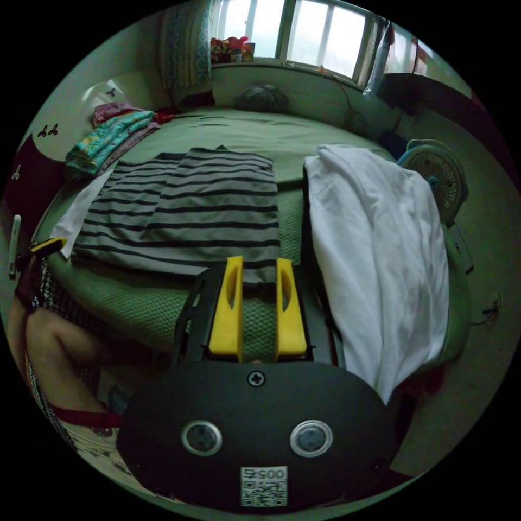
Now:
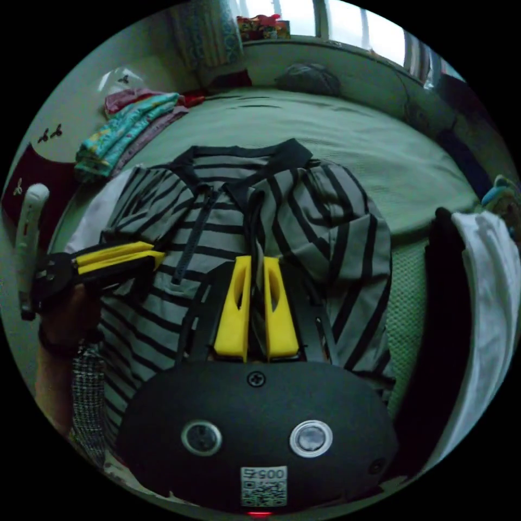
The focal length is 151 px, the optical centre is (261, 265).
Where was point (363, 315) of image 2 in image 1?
[245, 216]
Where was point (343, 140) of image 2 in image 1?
[265, 143]
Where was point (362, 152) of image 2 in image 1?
[275, 149]
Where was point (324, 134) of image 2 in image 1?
[252, 141]
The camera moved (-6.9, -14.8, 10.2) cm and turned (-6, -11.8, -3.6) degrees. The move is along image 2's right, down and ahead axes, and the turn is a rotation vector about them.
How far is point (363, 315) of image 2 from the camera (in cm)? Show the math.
Match in image 1: (245, 216)
Lens distortion: too large to triangulate
Depth ~ 12.0 cm
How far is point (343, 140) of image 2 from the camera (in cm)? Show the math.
Match in image 1: (265, 143)
Lens distortion: too large to triangulate
Depth ~ 24.2 cm
